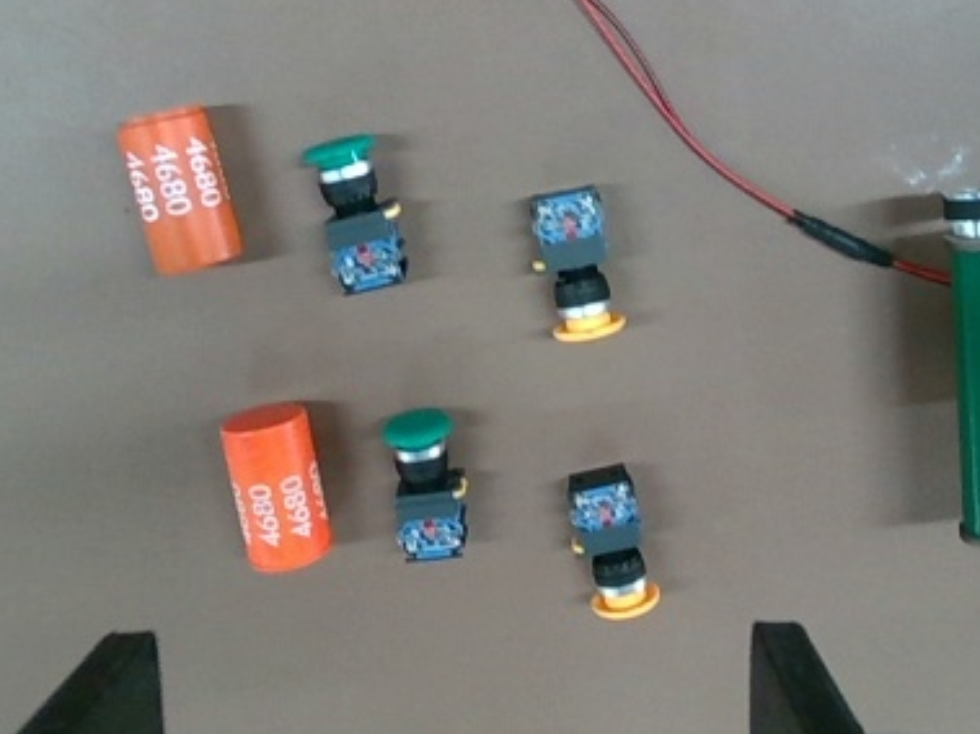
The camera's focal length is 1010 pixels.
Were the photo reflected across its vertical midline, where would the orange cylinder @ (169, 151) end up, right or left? right
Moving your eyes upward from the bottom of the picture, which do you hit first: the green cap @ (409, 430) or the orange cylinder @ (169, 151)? the green cap
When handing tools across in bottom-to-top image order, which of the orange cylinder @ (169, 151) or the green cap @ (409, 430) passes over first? the green cap
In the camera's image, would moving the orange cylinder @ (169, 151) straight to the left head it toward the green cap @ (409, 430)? no
